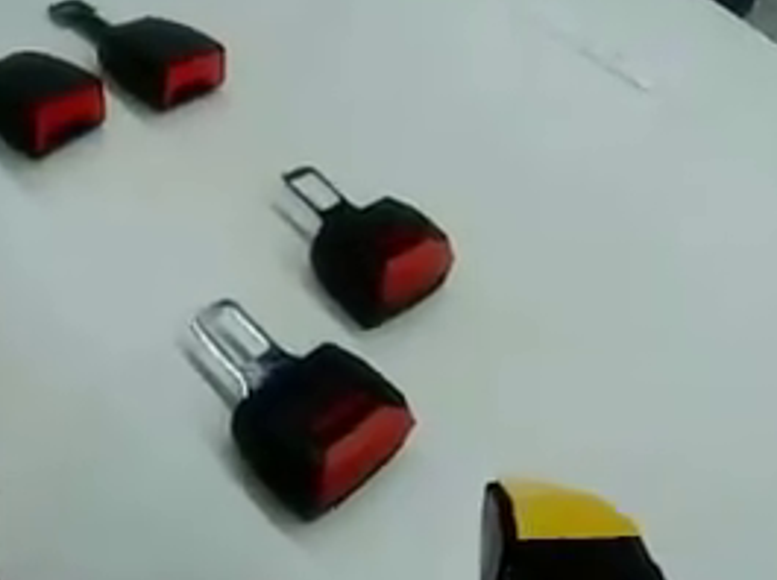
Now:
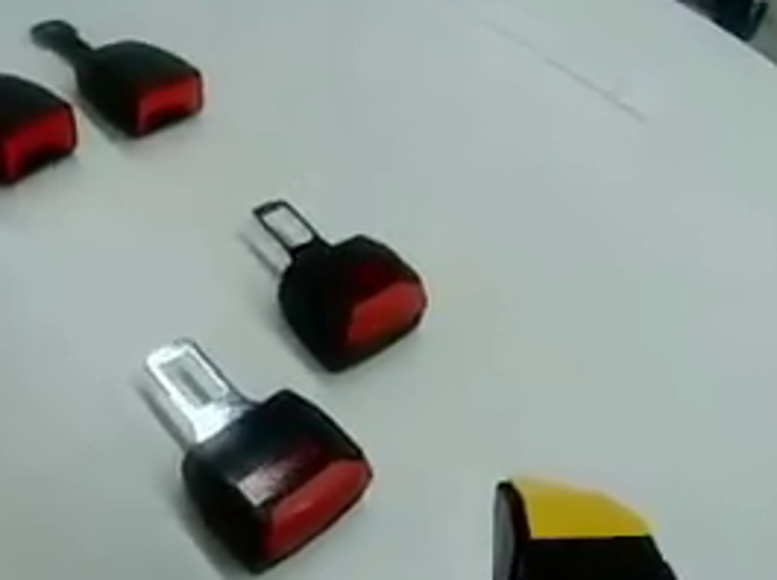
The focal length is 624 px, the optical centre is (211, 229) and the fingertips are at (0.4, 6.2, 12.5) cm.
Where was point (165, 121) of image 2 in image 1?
[189, 94]
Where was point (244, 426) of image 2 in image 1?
[288, 379]
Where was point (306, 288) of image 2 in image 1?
[337, 249]
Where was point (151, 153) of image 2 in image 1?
[176, 125]
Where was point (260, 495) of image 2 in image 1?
[309, 445]
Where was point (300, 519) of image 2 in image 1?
[349, 466]
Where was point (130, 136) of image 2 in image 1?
[155, 109]
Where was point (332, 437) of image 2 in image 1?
[376, 385]
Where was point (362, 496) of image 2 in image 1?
[406, 442]
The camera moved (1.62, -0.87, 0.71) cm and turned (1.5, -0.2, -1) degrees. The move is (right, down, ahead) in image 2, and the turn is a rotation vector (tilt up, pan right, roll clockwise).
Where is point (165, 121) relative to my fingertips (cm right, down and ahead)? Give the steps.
In image 1: (189, 94)
Lens distortion: small
Corrected for the turn = (189, 94) rotated by (-1.5, 0.2, 1) degrees = (193, 111)
Parallax in x = 193 - 165 = 28 px
Pixels from centre = 193 - 211 = -18 px
Depth = (focal length · move right - pixels from centre · move ahead) / parallax = (624 · 1.62 - (-18) · 0.71) / 28 = (1010.88 - (-12.78)) / 28 = 1023.66 / 28 = 36.6 cm
Right of the camera = (x - centre x) · depth / focal length = (165 - 211) · 36.6 / 624 = -2.7 cm
Down from the camera = (y - centre y) · depth / focal length = (121 - 229) · 36.6 / 624 = -6.3 cm
From the fingertips = (right, down, depth) - fingertips = (-2.7, -6.3, 36.6) - (0.4, 6.2, 12.5) = (-3.1, -12.5, 24.1) cm
Would the fingertips close on that exact spot? no
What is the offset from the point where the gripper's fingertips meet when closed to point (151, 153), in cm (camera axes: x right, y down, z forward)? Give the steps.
In image 1: (176, 125)
Lens distortion: small
Corrected for the turn = (176, 125) rotated by (-1.5, 0.2, 1) degrees = (180, 141)
Parallax in x = 180 - 151 = 29 px
Pixels from centre = 180 - 211 = -31 px
Depth = (focal length · move right - pixels from centre · move ahead) / parallax = (624 · 1.62 - (-31) · 0.71) / 29 = (1010.88 - (-22.01)) / 29 = 1032.89 / 29 = 35.6 cm
Right of the camera = (x - centre x) · depth / focal length = (151 - 211) · 35.6 / 624 = -3.4 cm
Down from the camera = (y - centre y) · depth / focal length = (153 - 229) · 35.6 / 624 = -4.3 cm
From the fingertips = (right, down, depth) - fingertips = (-3.4, -4.3, 35.6) - (0.4, 6.2, 12.5) = (-3.8, -10.5, 23.1) cm
Would the fingertips close on that exact spot? no
